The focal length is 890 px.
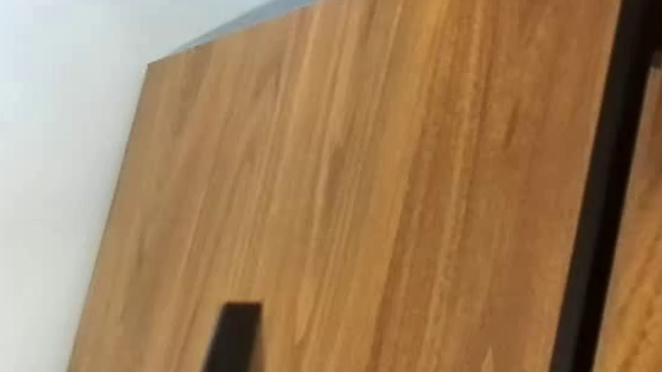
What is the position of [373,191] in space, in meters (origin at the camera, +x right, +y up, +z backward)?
(0.021, -0.003, -0.430)

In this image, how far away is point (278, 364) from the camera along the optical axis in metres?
0.456

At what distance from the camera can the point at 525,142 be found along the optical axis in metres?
0.353

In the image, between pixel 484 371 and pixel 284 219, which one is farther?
pixel 284 219

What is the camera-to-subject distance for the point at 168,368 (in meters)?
0.565

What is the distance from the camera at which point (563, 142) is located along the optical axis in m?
0.336

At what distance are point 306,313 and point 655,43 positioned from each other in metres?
0.229

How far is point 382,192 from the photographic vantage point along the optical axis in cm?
42.4

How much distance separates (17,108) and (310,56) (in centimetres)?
32.3

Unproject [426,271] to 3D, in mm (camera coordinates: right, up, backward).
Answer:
(41, -37, -380)

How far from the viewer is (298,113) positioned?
0.517 meters

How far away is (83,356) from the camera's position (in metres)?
0.700

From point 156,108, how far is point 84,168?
0.291 feet

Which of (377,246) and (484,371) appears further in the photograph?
(377,246)

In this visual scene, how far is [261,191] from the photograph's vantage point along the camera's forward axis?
52.6 centimetres

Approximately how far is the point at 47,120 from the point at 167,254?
0.669 feet

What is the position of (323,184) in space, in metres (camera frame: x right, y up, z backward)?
(-0.004, 0.001, -0.471)

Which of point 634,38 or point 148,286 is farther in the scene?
point 148,286

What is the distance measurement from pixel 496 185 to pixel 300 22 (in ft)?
0.744

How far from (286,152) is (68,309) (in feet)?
1.039

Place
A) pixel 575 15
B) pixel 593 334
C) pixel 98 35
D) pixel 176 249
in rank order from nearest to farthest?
pixel 593 334
pixel 575 15
pixel 176 249
pixel 98 35

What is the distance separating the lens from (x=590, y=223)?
270mm

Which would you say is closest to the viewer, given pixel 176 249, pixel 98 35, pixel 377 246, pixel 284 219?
pixel 377 246
